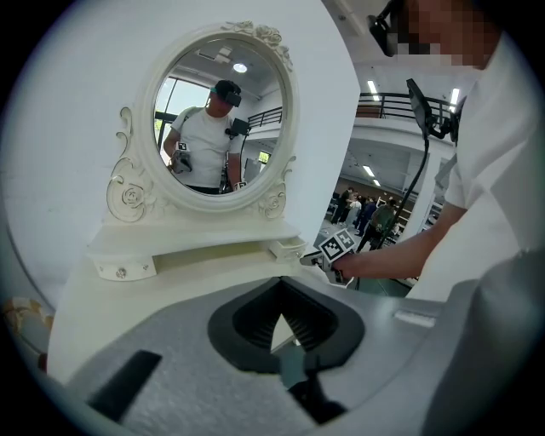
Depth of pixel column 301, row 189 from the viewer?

That's 0.701 m.

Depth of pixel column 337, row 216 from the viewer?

That's 4.659 m.

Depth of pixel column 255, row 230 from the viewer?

That's 0.505 m.

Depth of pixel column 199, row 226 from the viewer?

That's 0.404 m.

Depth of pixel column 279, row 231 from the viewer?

That's 0.559 m.

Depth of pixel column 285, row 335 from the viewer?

That's 0.242 m.

